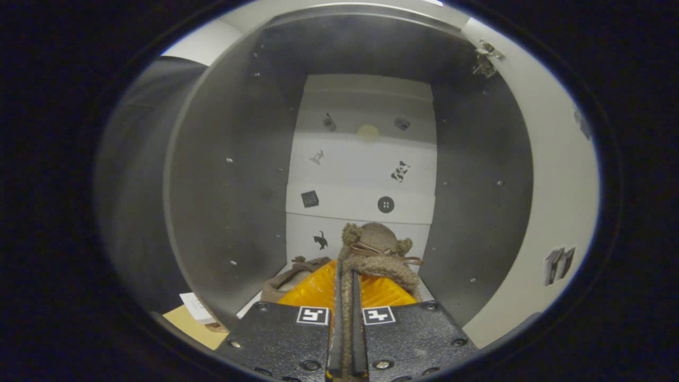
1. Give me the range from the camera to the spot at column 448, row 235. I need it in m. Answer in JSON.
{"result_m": 0.262}
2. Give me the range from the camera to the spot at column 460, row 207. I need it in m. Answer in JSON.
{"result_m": 0.240}
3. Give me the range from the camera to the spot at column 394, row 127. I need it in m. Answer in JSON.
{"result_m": 0.357}
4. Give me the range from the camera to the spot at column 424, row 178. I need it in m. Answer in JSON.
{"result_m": 0.353}
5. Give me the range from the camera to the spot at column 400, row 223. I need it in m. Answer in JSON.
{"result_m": 0.356}
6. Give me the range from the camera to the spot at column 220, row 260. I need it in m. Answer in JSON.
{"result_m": 0.165}
